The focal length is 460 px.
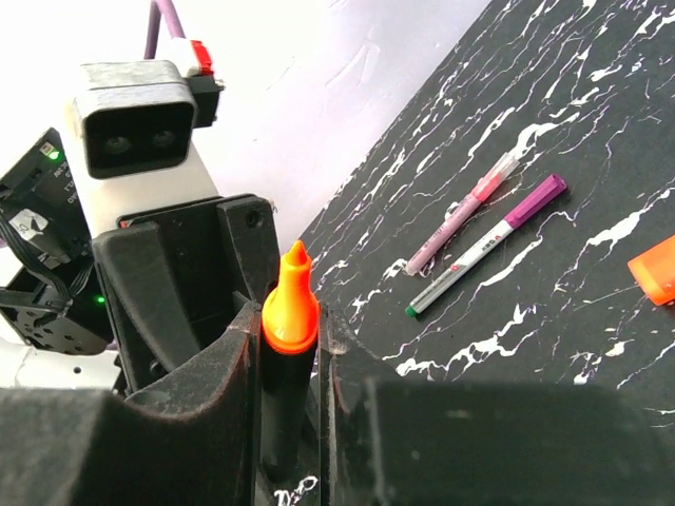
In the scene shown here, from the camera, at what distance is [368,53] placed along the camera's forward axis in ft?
1.935

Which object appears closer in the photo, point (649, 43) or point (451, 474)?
point (451, 474)

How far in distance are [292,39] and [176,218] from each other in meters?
0.461

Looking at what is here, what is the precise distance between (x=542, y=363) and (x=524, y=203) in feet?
0.354

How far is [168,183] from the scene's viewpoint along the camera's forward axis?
0.655ft

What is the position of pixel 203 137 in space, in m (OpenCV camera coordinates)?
(-0.187, -0.160, 0.627)

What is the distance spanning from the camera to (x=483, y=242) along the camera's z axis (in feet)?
1.047

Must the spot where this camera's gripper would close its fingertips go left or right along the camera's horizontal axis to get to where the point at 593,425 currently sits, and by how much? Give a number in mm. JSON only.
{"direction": "right", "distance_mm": 33}

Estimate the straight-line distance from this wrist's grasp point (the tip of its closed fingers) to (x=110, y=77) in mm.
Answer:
107

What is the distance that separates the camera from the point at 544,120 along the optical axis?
0.348 meters

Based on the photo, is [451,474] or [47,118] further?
[47,118]

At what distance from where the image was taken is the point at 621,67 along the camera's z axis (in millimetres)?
310

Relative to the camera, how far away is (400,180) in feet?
1.620

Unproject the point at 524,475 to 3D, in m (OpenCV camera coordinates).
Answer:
(0.012, 0.015, 0.030)

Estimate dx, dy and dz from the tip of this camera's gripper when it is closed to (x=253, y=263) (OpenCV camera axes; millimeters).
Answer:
(-21, -15, 46)

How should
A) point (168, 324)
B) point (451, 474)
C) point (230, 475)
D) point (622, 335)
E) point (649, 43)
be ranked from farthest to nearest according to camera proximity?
point (649, 43)
point (622, 335)
point (168, 324)
point (230, 475)
point (451, 474)

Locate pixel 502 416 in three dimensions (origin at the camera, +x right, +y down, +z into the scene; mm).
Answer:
(12, 12, 33)

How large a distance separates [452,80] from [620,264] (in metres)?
0.335

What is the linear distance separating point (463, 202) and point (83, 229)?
264 millimetres

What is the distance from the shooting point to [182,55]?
19.5 centimetres

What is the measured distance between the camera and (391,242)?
1.450 ft

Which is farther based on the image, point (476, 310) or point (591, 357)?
point (476, 310)

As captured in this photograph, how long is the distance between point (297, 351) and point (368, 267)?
1.121ft

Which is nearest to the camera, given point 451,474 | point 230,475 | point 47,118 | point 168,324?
point 451,474

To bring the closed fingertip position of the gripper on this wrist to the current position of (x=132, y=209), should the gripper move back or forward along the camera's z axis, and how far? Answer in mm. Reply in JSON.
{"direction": "forward", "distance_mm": 43}

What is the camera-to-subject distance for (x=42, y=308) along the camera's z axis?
0.879 feet

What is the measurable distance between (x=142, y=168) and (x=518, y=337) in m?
0.219
